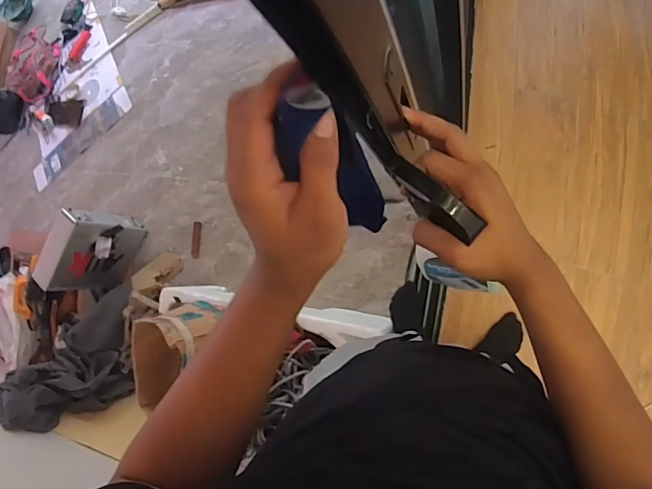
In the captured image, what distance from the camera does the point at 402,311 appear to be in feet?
4.509

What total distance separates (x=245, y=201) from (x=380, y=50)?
5.18 inches

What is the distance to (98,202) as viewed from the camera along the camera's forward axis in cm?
191.5

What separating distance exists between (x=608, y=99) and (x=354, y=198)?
4.444 ft

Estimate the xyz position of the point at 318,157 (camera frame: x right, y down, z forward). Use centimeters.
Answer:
(-0.4, -4.9, 26.6)

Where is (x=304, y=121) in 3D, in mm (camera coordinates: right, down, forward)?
(-11, -68, 255)

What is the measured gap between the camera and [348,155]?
27.8 centimetres

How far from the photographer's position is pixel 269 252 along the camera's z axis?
294mm

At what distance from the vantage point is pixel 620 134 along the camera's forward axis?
1226 millimetres

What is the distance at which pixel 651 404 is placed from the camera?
1.144 metres

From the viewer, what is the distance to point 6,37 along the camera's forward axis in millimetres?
2063

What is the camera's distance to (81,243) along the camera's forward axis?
1.514m

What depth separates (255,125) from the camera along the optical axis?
25.2 cm

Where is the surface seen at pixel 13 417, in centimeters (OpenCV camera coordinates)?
(-101.5, 52.5, 121.0)

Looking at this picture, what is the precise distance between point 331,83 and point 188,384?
0.232 m
